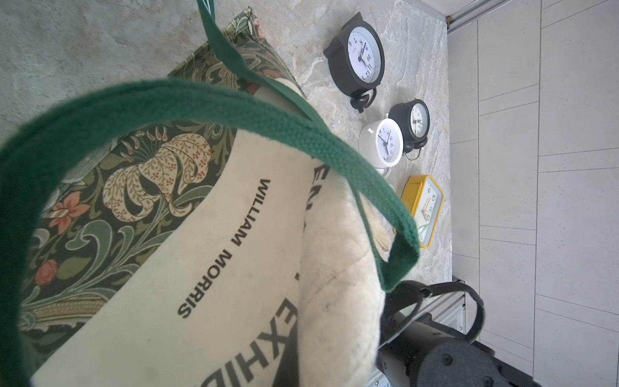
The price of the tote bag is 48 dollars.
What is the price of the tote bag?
48 dollars
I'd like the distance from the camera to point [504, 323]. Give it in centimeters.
62.6 centimeters
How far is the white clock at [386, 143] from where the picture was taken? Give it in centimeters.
46.3 centimeters
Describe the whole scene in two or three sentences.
A fabric bag with green handles and a floral pattern fills much of the view, very close to the camera. Beyond it, several small clocks sit on a grey stone-look surface. Pale tiles and some black equipment are also in view.
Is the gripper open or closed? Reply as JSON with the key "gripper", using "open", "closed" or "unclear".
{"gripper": "unclear"}
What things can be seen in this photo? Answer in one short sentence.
There is a floral bag with green handles, two black clocks, a white clock, a yellow clock and some black equipment.
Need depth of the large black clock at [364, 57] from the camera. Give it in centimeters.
42.1 centimeters
